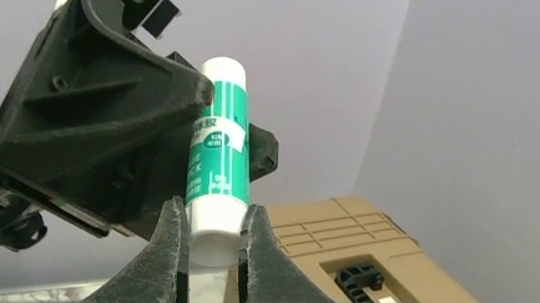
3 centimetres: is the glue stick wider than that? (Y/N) N
